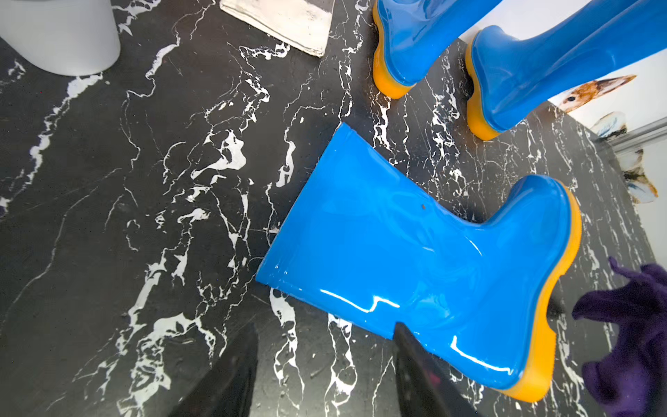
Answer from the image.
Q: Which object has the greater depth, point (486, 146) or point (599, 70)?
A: Point (486, 146).
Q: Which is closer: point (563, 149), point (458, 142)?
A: Point (458, 142).
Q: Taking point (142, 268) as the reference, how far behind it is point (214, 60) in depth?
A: Approximately 7.2 centimeters.
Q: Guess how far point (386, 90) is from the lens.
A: Approximately 31.7 centimeters.
